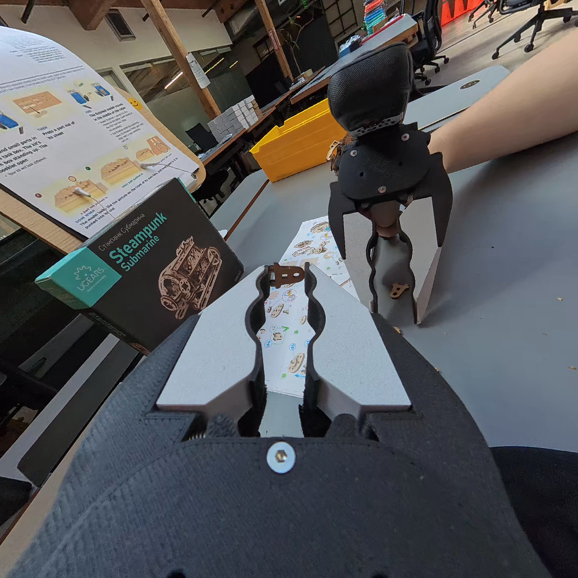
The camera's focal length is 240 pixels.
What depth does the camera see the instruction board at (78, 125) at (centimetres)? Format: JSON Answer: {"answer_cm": 39.8}
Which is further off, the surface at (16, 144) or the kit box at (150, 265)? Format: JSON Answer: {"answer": "surface at (16, 144)"}
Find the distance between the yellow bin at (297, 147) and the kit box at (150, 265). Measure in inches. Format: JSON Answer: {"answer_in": 19.8}
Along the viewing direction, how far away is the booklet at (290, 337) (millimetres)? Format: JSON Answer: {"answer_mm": 257}
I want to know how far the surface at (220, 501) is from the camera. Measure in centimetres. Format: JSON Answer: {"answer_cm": 4.4}
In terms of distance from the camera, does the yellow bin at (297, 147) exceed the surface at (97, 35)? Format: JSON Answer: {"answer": false}
